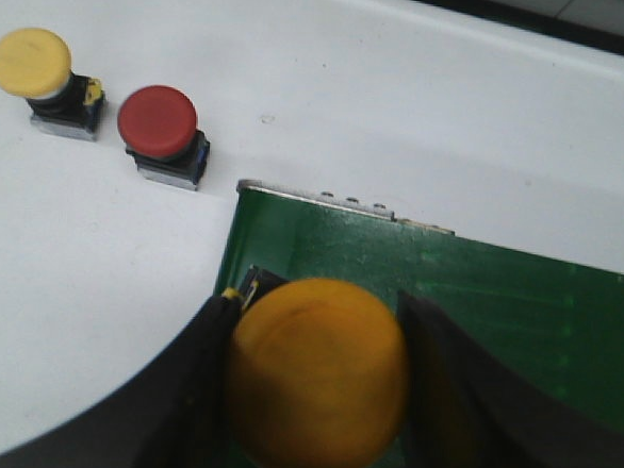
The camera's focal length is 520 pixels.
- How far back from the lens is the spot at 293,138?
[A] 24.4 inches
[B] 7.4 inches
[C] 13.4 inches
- C
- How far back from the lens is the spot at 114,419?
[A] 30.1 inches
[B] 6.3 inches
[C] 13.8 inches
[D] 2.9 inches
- D
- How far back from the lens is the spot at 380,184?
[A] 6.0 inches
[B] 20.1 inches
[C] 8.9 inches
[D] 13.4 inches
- D
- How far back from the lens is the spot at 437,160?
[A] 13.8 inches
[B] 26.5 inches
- A
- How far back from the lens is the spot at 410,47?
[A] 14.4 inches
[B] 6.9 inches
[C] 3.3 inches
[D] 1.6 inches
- A
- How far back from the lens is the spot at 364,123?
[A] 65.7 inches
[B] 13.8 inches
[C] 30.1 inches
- B
